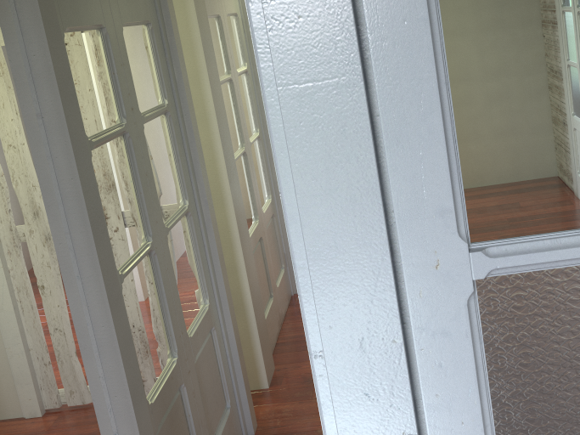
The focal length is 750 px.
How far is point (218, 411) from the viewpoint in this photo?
11.0ft

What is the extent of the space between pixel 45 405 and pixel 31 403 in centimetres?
8

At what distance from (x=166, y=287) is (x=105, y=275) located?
620mm

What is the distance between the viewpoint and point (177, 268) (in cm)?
644

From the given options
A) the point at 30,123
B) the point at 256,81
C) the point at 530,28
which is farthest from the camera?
the point at 256,81

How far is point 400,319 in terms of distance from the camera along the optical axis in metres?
0.86

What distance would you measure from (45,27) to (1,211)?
7.27 feet

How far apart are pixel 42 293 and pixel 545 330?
3667 mm

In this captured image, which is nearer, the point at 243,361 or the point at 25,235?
the point at 243,361

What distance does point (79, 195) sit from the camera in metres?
2.17

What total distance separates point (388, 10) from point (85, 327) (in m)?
1.74

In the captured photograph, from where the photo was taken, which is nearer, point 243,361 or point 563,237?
point 563,237

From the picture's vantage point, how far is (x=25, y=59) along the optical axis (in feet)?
6.80

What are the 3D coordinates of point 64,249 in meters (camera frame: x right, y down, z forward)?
(-0.64, 0.09, 2.22)

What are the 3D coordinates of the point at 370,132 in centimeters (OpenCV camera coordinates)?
(9, -9, 81)

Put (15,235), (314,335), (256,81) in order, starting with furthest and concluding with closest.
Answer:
(256,81) > (15,235) > (314,335)

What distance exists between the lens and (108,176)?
3921mm

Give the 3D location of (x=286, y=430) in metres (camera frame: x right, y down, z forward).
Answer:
(-0.01, 1.01, 3.68)

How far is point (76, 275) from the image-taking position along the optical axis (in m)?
2.23

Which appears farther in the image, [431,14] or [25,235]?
[25,235]

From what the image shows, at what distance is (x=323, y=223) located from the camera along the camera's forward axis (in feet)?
2.76

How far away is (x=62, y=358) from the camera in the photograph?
167 inches

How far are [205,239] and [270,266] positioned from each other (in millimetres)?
1394
